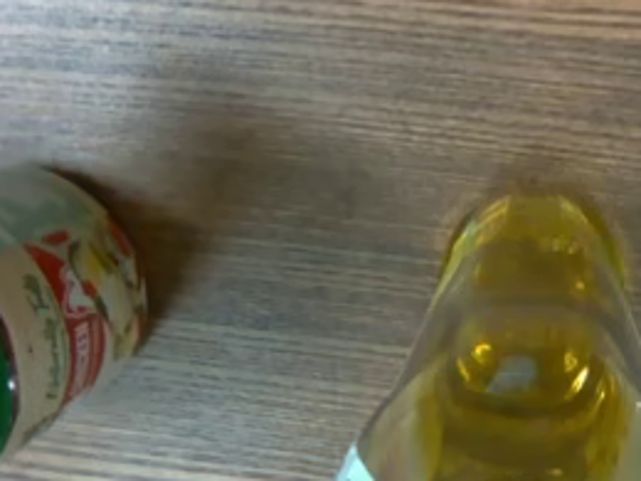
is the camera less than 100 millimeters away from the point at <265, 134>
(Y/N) N
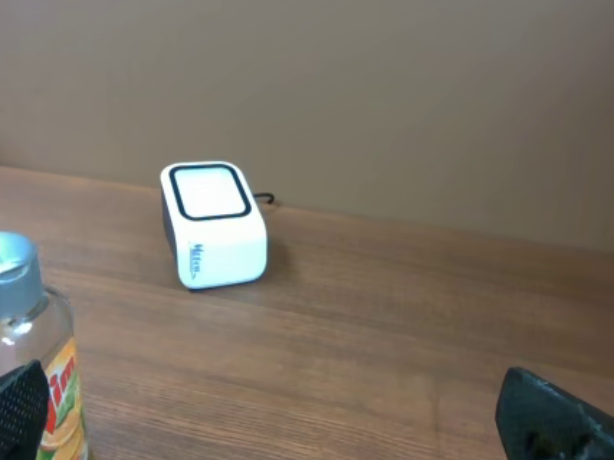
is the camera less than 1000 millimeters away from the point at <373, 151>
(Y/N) Y
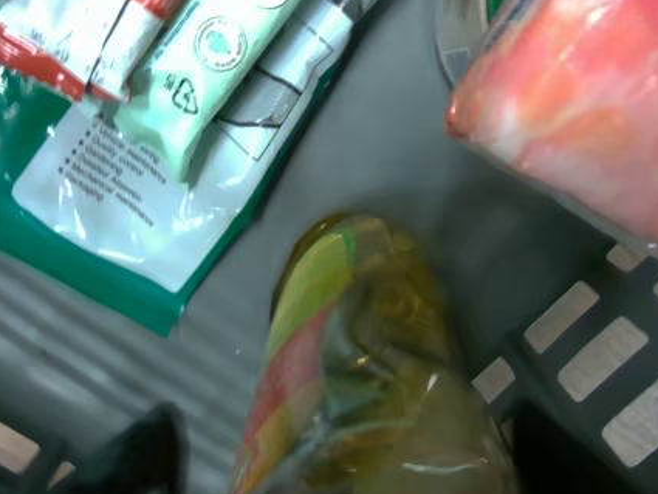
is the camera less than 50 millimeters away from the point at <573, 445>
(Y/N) N
